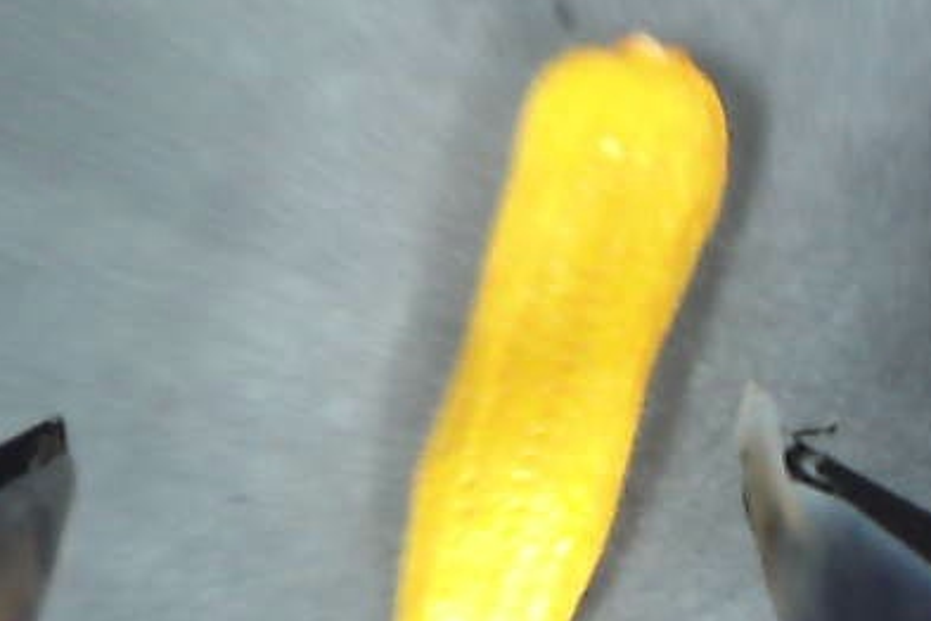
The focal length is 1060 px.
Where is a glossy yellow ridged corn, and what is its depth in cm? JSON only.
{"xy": [617, 176], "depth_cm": 19.5}
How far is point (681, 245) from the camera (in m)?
0.196
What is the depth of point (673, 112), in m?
0.197
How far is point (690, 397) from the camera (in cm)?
22.2
